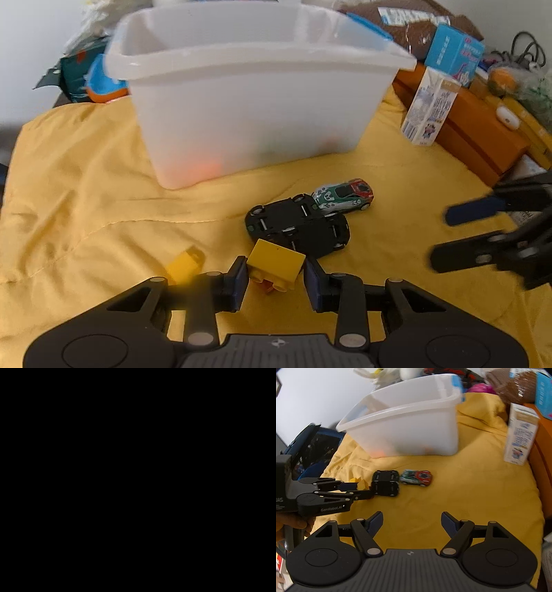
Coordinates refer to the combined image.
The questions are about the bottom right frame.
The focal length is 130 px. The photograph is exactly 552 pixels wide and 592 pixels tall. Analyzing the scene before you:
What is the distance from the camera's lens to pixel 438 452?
257 mm

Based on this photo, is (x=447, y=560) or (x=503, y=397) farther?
(x=503, y=397)

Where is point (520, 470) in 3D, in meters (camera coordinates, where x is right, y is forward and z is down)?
(0.205, 0.184, -0.029)

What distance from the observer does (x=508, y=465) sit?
0.199 meters

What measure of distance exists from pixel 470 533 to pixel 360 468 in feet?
1.038

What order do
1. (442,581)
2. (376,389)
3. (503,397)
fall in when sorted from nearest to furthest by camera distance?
(442,581), (503,397), (376,389)

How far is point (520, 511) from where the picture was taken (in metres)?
0.144

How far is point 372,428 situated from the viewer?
0.743 ft

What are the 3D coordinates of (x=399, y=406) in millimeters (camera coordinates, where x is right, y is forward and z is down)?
(-23, 167, -119)

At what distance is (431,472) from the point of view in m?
0.247

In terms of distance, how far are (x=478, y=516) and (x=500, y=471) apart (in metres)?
0.101

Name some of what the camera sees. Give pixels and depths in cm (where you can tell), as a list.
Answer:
- dark blue bag (310, 445)
- cars (386, 482): 24.2 cm

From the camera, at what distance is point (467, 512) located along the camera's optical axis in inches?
7.12

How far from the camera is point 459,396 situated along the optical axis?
140 millimetres

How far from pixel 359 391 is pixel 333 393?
219mm

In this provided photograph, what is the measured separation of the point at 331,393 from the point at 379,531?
3.124ft

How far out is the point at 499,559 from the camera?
0.045 meters

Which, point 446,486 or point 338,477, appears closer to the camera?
point 446,486
